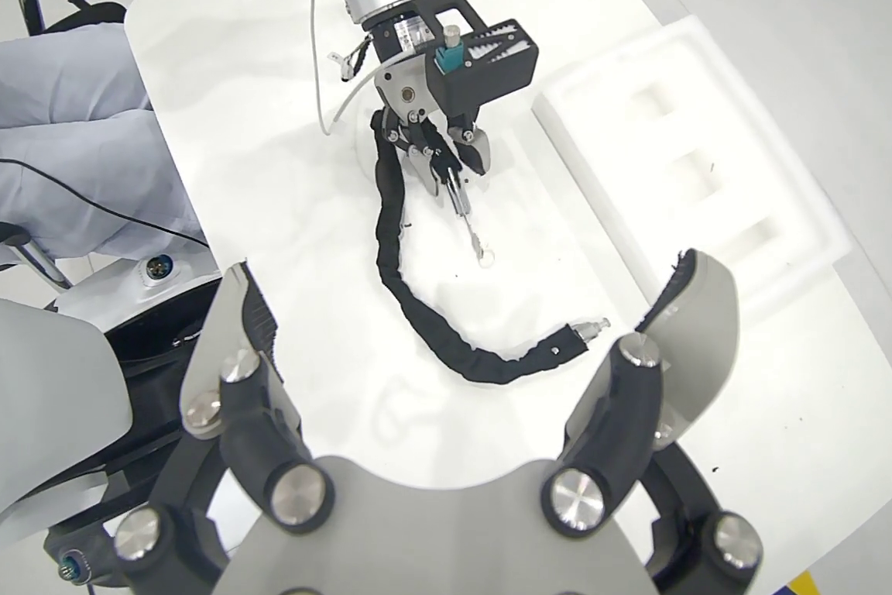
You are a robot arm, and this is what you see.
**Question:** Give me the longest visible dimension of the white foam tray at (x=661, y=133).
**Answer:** Roughly 12.5 inches.

